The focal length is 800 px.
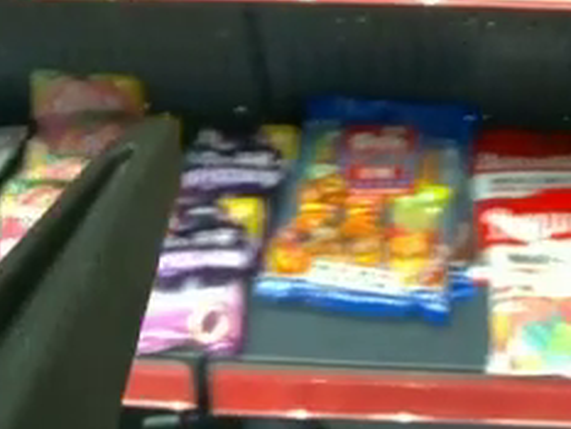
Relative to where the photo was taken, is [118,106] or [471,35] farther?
[118,106]

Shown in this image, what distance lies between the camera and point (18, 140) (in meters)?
0.883

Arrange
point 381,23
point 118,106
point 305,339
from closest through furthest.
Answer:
1. point 305,339
2. point 381,23
3. point 118,106

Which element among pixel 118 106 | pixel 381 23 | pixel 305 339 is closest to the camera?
pixel 305 339

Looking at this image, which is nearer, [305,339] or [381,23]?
[305,339]

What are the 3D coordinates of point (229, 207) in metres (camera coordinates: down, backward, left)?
(-0.006, -0.755, 0.048)

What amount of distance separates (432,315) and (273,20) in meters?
0.316

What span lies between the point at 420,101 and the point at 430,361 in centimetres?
27.8

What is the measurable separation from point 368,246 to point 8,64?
17.21 inches

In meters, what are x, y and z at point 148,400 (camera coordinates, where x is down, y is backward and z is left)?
(0.153, -0.697, 0.108)

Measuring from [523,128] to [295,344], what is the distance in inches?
12.89

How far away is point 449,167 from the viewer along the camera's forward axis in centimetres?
73.0

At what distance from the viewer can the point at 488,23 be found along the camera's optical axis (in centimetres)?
71.6

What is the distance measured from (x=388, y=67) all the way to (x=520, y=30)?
0.437ft

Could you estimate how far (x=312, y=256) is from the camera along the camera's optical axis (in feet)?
2.253

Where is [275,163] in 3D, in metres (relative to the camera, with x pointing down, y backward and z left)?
(-0.048, -0.780, 0.007)

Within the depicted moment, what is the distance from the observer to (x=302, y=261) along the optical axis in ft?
2.247

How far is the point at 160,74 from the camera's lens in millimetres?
845

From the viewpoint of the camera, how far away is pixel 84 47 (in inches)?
33.03

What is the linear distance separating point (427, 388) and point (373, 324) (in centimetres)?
6.9

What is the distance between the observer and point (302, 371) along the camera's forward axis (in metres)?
0.657

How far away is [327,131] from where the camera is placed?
0.770m
